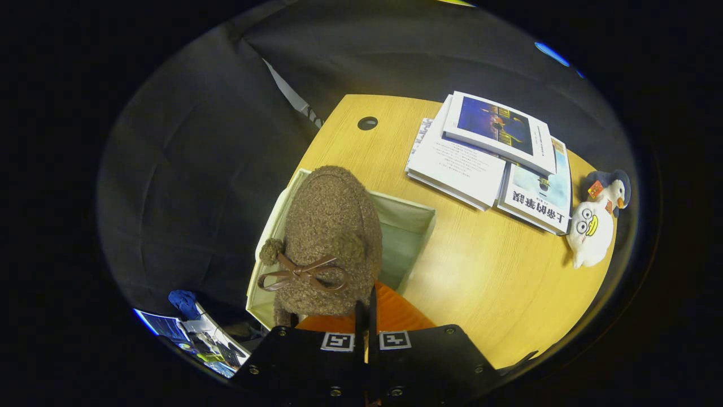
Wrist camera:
Q1. In this picture, how far from the camera is the spot at (352, 131)?
(A) 26.6 centimeters
(B) 48.0 centimeters
(C) 156.1 centimeters
(D) 86.6 centimeters
A1. (B) 48.0 centimeters

Q2. Give me the range from the camera to the wooden counter at (496, 282).
(A) 129.3 centimeters
(B) 59.8 centimeters
(C) 27.6 centimeters
A2. (C) 27.6 centimeters

Q3. From this vantage point, how far off is the open storage box at (408, 233)?
(A) 20.2 centimeters
(B) 35.6 centimeters
A3. (B) 35.6 centimeters

Q4. Estimate depth: the spot at (291, 136).
(A) 74.8 centimeters
(B) 149.1 centimeters
(C) 297.1 centimeters
A4. (A) 74.8 centimeters

Q5. Under 40 centimeters from the camera, the spot at (219, 213)?
(A) No
(B) Yes
A5. (A) No

Q6. Range to the spot at (330, 335)?
(A) 6.5 centimeters
(B) 12.5 centimeters
(C) 3.4 centimeters
A6. (A) 6.5 centimeters

Q7. Work out which of the spot at (496, 124) and the spot at (333, 338) is closer to the camera.
(A) the spot at (496, 124)
(B) the spot at (333, 338)
A7. (B) the spot at (333, 338)

